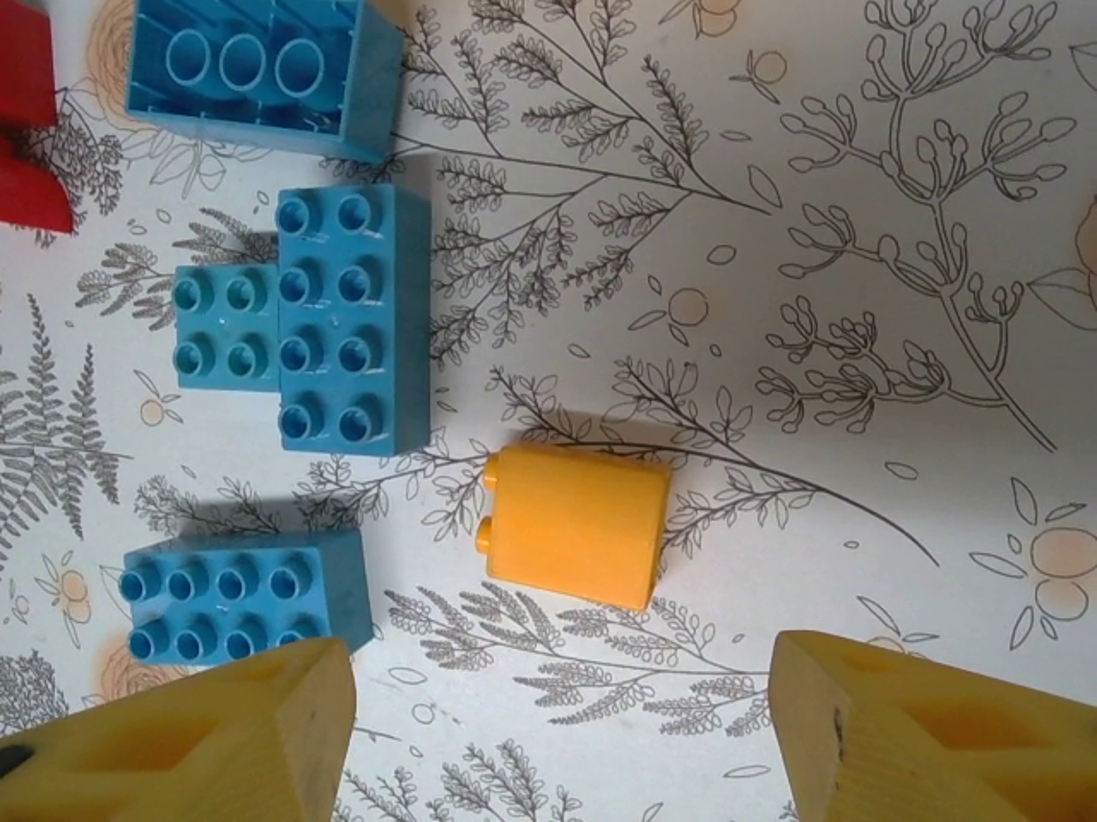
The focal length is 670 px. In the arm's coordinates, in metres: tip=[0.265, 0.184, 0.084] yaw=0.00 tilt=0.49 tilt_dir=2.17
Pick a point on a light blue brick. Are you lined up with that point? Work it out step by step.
Light blue brick: at (215, 600)
Going straight down, the gripper lands at: (633, 562)
Offset right in the picture ≈ -0.110 m
Offset up in the picture ≈ -0.015 m
Picture right, in the arm's axes = (cos(yaw), sin(yaw)) = (cos(0.00), sin(0.00)) = (1.000, 0.000)
Picture up, in the arm's axes = (-sin(yaw), cos(yaw)) = (0.000, 1.000)
Move = offset right × picture right + offset up × picture up = -0.110 × (1.000, 0.000) + (-0.015) × (0.000, 1.000) = (-0.110, -0.015) m
Goal = tip + move = (0.265, 0.184) + (-0.110, -0.015) = (0.155, 0.169) m
Distance to move = √((-0.110)² + (-0.015)²) = 0.111 m
Lined up (within 0.02 m)? 0.111 ≥ 0.02, so no
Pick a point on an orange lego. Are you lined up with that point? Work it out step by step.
Orange lego: at (573, 526)
Going straight down, the gripper lands at: (633, 562)
Offset right in the picture ≈ -0.014 m
Offset up in the picture ≈ 0.008 m
Picture right, in the arm's axes = (cos(yaw), sin(yaw)) = (cos(0.00), sin(0.00)) = (1.000, 0.000)
Picture up, in the arm's axes = (-sin(yaw), cos(yaw)) = (0.000, 1.000)
Move = offset right × picture right + offset up × picture up = -0.014 × (1.000, 0.000) + 0.008 × (0.000, 1.000) = (-0.014, 0.008) m
Goal = tip + move = (0.265, 0.184) + (-0.014, 0.008) = (0.251, 0.192) m
Distance to move = √((-0.014)² + 0.008²) = 0.016 m
Lined up (within 0.02 m)? 0.016 < 0.02, so yes
